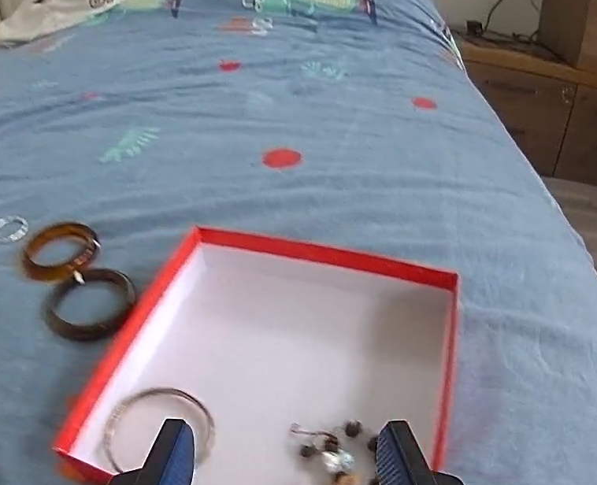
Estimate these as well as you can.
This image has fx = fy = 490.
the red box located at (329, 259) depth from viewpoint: 357 mm.
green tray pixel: Not in frame.
